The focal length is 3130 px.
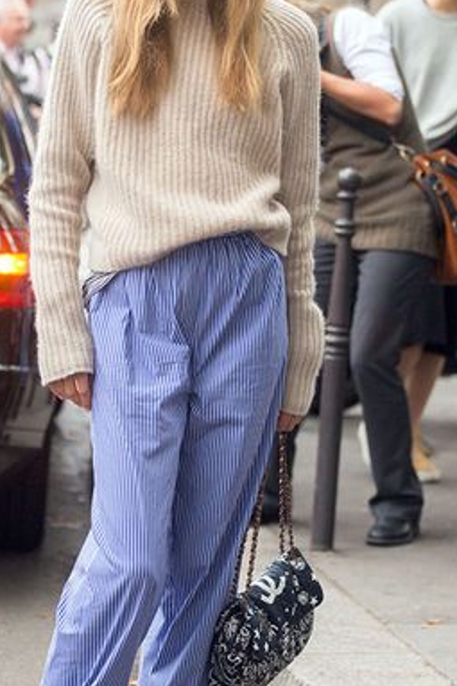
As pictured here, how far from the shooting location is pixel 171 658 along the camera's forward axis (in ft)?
18.7

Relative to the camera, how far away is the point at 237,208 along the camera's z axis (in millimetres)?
5480

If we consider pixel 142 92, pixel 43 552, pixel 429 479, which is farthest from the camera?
pixel 429 479

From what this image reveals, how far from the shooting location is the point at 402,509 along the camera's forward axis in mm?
9958

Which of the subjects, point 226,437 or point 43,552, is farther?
point 43,552

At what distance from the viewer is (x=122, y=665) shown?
18.1ft

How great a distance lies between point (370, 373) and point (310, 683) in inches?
114

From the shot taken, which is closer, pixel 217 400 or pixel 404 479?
pixel 217 400

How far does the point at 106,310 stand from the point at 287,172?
44 centimetres

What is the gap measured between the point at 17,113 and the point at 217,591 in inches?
162

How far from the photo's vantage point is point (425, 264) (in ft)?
32.9

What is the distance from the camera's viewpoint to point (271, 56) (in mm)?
5580

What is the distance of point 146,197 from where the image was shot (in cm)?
546

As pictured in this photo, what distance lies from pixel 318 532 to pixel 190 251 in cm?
417

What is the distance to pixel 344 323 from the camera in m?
9.64

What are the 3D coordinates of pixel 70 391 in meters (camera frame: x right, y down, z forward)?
(-0.28, 0.09, 5.62)

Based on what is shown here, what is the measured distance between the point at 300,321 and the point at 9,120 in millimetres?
3727

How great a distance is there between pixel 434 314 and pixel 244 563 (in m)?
1.93

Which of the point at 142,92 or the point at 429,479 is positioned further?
the point at 429,479

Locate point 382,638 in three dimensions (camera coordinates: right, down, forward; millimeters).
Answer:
(380, 729, 7731)

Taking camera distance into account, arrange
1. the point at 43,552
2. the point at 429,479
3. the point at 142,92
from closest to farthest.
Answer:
1. the point at 142,92
2. the point at 43,552
3. the point at 429,479

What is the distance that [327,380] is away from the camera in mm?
9445

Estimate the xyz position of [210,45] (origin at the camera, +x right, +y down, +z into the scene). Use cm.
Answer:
(-3, -52, 551)
